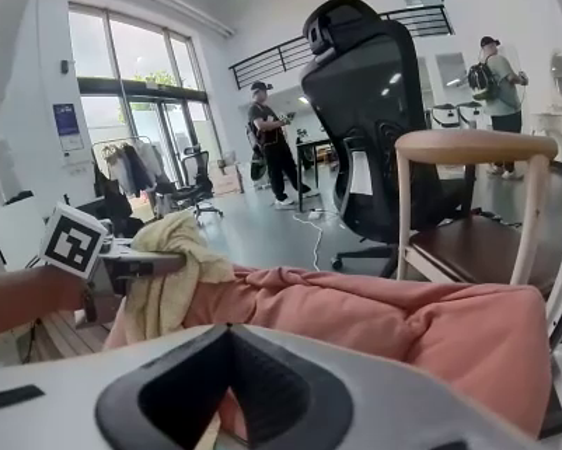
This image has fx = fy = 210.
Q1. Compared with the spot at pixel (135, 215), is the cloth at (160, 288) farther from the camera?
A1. no

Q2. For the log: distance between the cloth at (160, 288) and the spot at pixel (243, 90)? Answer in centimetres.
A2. My estimate is 693.3 centimetres.

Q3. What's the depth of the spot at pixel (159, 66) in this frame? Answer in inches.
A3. 137.7 inches from the camera.

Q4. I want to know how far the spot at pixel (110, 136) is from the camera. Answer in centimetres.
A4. The depth is 261.0 centimetres.

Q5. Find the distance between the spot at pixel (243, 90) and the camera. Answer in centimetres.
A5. Looks like 572.2 centimetres.

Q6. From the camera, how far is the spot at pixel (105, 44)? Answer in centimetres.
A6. I'd say 227.2 centimetres.

